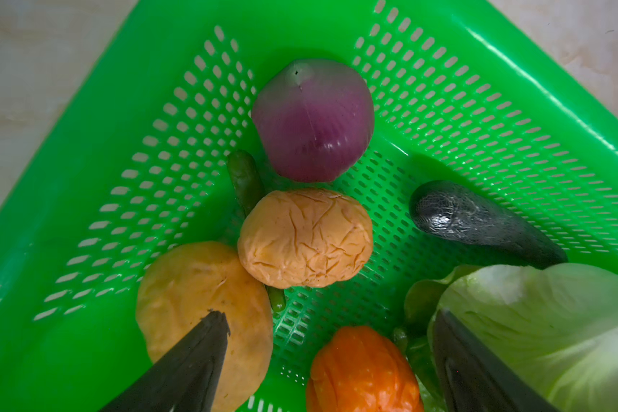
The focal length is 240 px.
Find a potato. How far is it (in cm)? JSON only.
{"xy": [307, 238], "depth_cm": 13.0}
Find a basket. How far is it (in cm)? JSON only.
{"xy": [485, 119], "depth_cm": 14.0}
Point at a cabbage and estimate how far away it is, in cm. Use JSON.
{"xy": [574, 325], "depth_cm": 14.2}
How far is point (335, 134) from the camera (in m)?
0.13
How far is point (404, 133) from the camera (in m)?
0.18
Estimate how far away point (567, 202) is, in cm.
16.2
